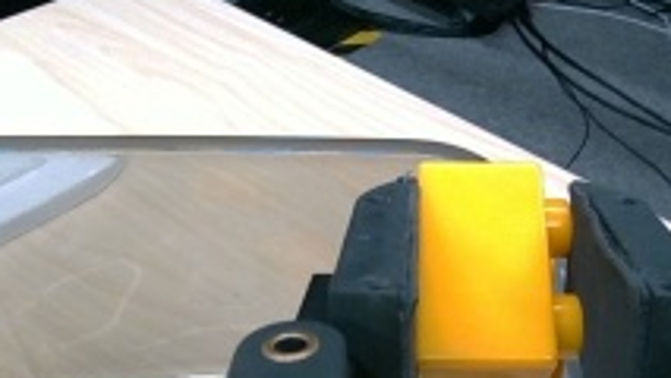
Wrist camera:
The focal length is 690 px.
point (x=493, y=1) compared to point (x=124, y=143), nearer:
point (x=124, y=143)
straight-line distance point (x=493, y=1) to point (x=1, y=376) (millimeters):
1655
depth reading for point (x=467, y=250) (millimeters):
101
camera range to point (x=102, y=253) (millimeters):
284
